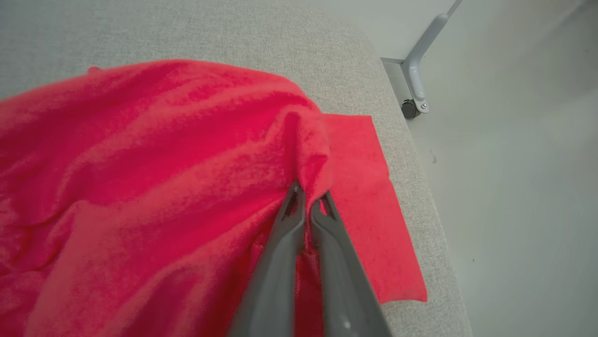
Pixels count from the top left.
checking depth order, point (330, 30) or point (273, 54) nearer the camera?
Depth-wise, of point (330, 30) and point (273, 54), the nearer is point (273, 54).
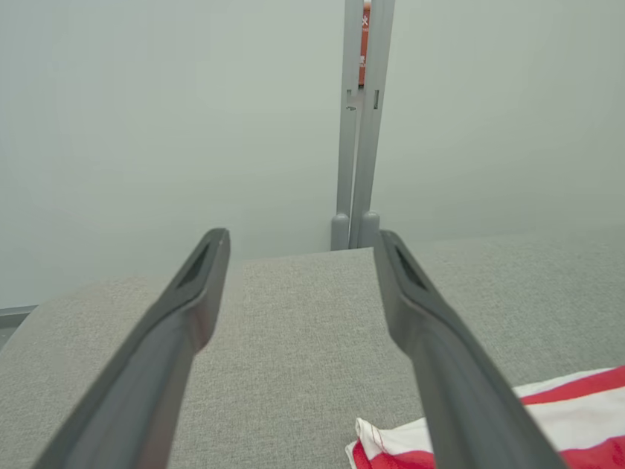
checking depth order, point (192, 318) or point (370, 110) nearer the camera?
Depth-wise, of point (192, 318) and point (370, 110), the nearer is point (192, 318).
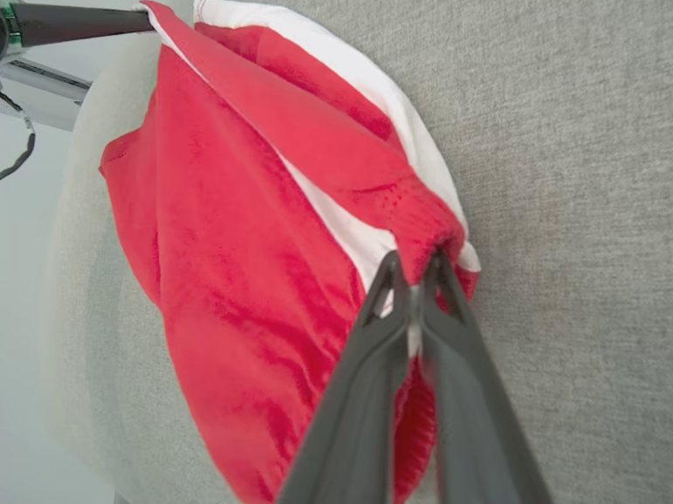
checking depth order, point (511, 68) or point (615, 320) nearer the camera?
Depth-wise, of point (511, 68) and point (615, 320), the nearer is point (615, 320).
